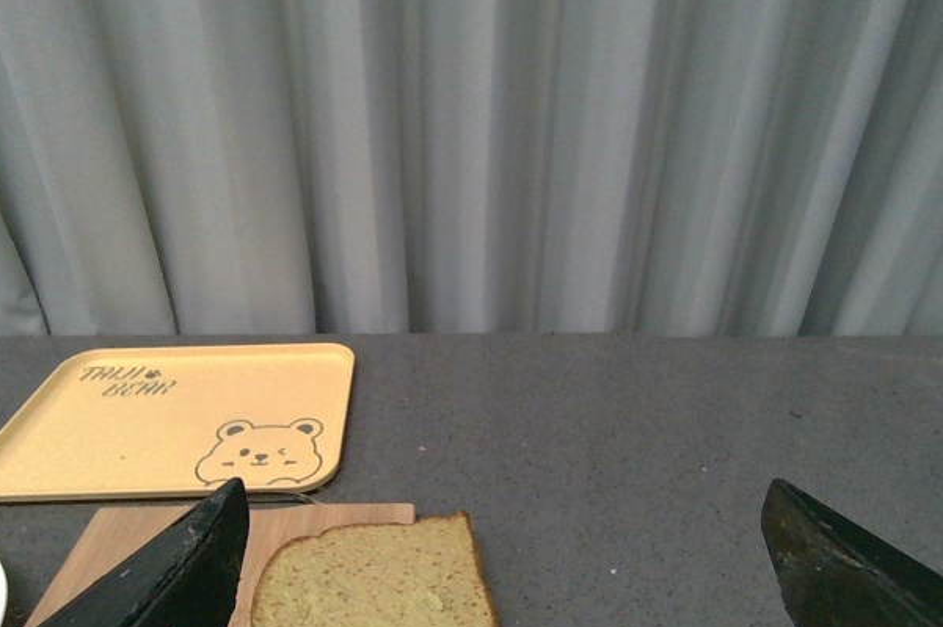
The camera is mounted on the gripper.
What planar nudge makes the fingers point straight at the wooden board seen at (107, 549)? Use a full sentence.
For the TCP to aim directly at the wooden board seen at (107, 549), the required in-plane correction is 24.6 centimetres to the left and 27.0 centimetres down.
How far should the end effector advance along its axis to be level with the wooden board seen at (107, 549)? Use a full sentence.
Only counting the approach direction, the wooden board seen at (107, 549) is forward of the fingertip plane by 23.5 centimetres.
